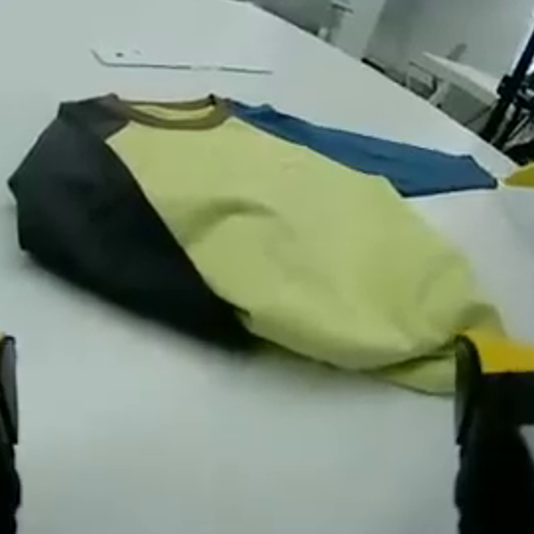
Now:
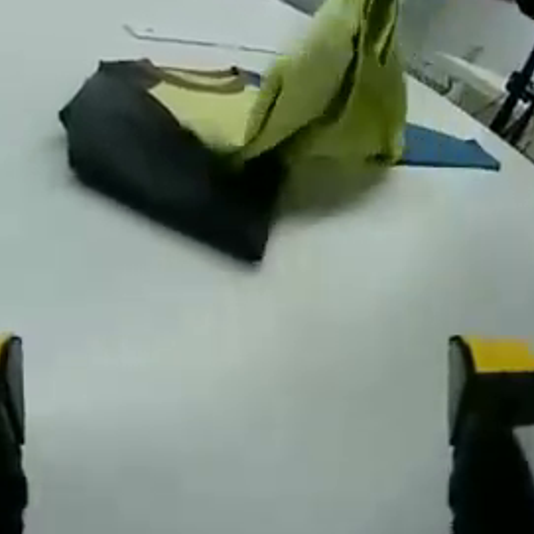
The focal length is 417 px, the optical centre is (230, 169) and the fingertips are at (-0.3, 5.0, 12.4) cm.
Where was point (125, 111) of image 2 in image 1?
[82, 173]
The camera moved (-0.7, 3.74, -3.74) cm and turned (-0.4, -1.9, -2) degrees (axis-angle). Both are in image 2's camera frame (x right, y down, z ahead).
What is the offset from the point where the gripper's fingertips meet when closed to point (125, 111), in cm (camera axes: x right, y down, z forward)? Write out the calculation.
Match in image 1: (82, 173)
Lens distortion: small
Without the rotation = (82, 173) rotated by (0.4, 1.9, 2) degrees = (97, 165)
Disparity in y = 165 - 111 = 54 px
Pixels from centre = 165 - 169 = -4 px
Depth = (focal length * move down - pixels from centre * move ahead) / disparity = (417 * 3.74 - (-4) * (-3.74)) / 54 = (1559.58 - 14.96) / 54 = 1544.62 / 54 = 28.6 cm
Right of the camera ≈ -7.4 cm
Down from the camera ≈ -4.1 cm
Offset = (right, down, depth) - fingertips = (-7.4, -4.1, 28.6) - (-0.3, 5.0, 12.4) = (-7.1, -9.1, 16.2) cm
Between the fingers? no
